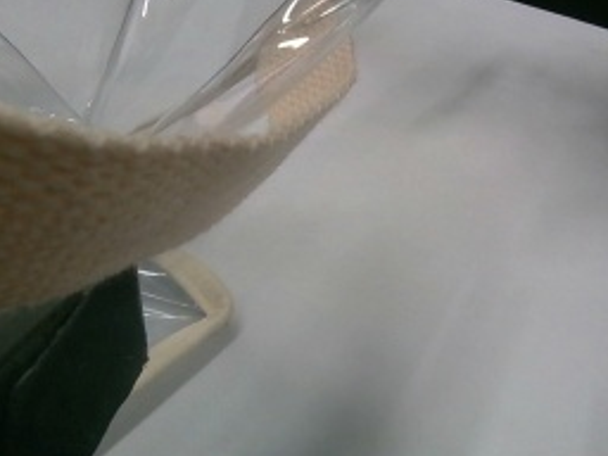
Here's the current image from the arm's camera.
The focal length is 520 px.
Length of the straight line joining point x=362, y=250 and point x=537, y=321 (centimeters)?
7.5 cm
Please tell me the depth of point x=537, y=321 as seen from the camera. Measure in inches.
7.7 in
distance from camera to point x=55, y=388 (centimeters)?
6.7 cm
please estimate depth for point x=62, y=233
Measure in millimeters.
52 mm
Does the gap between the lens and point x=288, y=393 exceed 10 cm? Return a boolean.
true
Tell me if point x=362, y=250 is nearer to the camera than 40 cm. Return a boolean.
true
